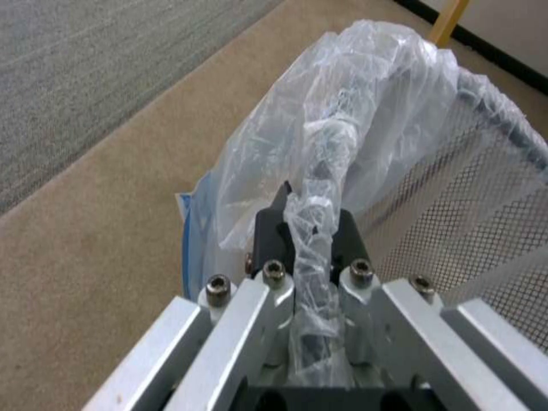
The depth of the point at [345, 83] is 12.7 centimetres.
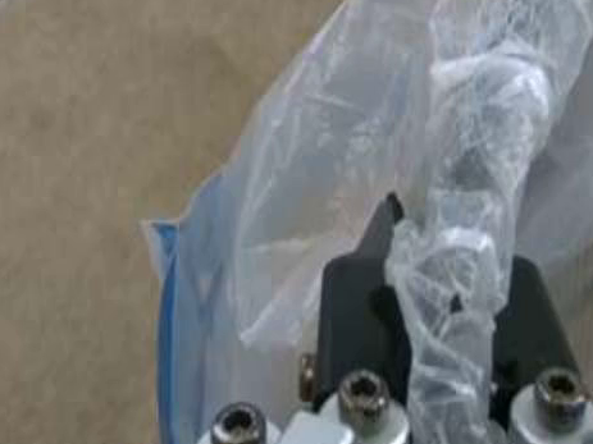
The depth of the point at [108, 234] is 52.1 centimetres.
